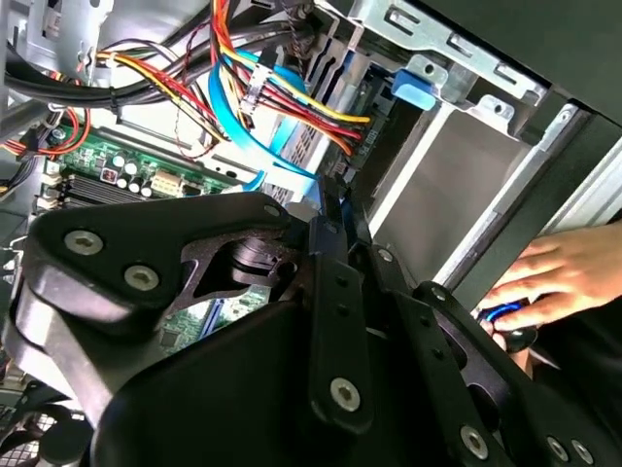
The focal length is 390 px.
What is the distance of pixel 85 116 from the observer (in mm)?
258

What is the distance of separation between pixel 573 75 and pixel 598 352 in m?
0.478

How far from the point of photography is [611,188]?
38.6 cm

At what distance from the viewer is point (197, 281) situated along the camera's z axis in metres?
0.099

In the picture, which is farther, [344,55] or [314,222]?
[344,55]

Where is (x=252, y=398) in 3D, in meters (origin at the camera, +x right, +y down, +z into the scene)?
(-0.010, 0.028, 0.065)

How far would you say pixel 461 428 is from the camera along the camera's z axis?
0.068m

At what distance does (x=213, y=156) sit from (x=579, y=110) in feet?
0.790

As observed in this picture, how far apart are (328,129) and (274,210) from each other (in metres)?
0.058

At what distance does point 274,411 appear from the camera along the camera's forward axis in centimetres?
6.5

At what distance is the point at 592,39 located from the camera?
13.2cm

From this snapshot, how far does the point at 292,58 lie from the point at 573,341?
51.0cm

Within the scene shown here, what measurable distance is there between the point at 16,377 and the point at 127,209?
0.378 m

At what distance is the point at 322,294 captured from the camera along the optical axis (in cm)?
8.7

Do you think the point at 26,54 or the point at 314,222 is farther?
the point at 26,54

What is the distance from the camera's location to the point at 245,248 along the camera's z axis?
0.108 m

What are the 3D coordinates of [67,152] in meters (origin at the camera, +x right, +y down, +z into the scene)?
(-0.165, -0.054, 0.259)

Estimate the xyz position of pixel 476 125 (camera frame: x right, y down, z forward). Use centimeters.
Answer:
(9.8, -6.3, 22.5)

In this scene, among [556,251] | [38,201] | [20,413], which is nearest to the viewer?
[38,201]

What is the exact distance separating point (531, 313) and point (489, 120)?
12.15 inches

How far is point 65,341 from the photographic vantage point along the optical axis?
0.069m

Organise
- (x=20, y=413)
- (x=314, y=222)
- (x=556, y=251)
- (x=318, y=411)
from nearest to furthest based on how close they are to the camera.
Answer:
(x=318, y=411) → (x=314, y=222) → (x=20, y=413) → (x=556, y=251)
